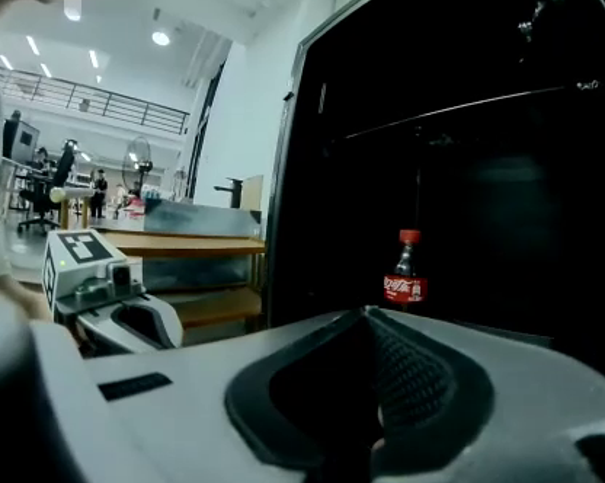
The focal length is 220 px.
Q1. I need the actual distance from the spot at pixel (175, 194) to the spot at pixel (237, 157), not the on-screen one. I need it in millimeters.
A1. 4837mm.

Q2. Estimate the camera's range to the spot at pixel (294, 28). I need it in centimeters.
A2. 107.6cm.

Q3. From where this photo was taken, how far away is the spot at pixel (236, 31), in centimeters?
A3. 176.4cm.

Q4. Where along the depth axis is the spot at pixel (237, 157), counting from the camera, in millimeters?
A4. 1551mm.

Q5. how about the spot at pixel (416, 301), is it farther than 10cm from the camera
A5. Yes.

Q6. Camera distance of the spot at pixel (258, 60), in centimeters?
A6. 152.9cm.

